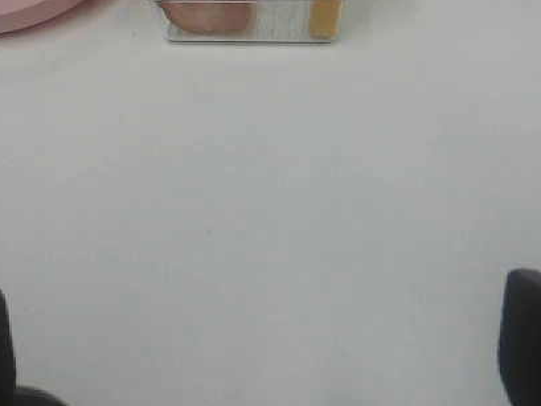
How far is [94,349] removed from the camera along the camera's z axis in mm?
339

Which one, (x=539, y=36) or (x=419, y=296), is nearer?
(x=419, y=296)

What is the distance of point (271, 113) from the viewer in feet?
1.34

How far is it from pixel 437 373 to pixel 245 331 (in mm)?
94

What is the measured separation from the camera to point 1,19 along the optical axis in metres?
0.43

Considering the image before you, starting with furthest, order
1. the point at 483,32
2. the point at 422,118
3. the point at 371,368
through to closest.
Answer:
the point at 483,32
the point at 422,118
the point at 371,368

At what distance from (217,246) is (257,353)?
63mm

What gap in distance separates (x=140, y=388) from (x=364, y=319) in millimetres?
115

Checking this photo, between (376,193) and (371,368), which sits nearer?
(371,368)

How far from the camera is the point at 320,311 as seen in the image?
1.130ft

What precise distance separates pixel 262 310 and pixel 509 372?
0.23 metres

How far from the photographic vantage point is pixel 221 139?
40.1 cm

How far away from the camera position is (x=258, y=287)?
35.1 centimetres

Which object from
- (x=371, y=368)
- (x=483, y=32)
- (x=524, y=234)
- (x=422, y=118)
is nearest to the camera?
(x=371, y=368)

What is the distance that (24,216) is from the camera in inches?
14.90

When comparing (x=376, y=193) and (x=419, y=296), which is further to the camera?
(x=376, y=193)

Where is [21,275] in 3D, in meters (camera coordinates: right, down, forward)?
(-0.135, 0.039, 0.360)

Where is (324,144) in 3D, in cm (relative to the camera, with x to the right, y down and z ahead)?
(3.2, -3.5, 39.5)

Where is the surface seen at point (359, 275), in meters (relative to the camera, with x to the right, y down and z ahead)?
(0.046, 0.038, 0.353)

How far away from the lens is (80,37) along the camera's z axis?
45.0 cm

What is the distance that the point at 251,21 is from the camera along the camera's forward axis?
42.3 cm

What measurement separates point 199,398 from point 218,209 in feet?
0.34

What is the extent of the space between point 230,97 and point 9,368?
1.027 feet
